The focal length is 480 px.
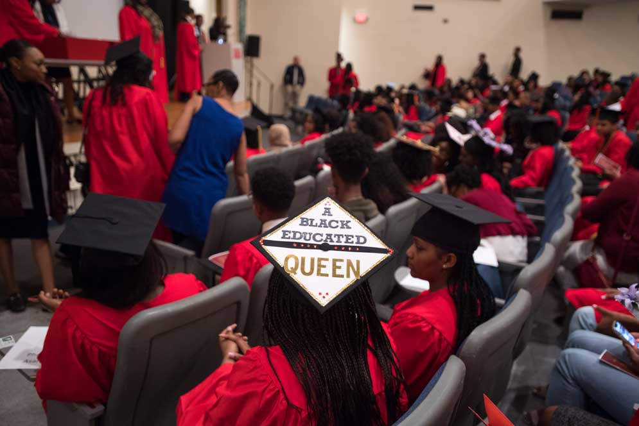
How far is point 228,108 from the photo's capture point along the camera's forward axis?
2.90 metres

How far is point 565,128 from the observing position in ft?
26.2

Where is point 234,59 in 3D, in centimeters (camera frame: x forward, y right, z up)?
(1046, -183, 332)

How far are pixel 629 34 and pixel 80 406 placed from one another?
1719cm

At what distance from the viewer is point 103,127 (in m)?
2.77

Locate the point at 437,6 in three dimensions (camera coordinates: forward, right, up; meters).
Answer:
(15.36, 3.75, 6.57)

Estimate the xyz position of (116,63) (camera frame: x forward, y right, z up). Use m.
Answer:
(2.79, -1.17, 0.86)

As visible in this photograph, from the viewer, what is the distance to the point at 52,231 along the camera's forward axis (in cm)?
362

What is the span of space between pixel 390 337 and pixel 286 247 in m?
0.43

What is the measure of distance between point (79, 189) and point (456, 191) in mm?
3312

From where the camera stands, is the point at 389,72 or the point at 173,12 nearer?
the point at 173,12

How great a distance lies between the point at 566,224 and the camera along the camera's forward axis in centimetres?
250

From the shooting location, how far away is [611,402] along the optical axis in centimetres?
163

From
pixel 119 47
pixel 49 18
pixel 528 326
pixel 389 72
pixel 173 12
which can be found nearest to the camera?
pixel 528 326

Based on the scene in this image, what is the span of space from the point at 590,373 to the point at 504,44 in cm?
1589

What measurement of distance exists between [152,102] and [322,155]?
270 cm

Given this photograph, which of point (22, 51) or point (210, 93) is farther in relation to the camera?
point (210, 93)

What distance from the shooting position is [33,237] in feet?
8.55

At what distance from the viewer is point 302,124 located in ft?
35.3

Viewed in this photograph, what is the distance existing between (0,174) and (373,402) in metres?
2.25

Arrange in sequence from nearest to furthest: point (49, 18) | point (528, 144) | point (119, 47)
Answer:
point (119, 47) → point (528, 144) → point (49, 18)

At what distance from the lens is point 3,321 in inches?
99.4

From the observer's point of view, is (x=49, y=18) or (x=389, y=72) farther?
(x=389, y=72)
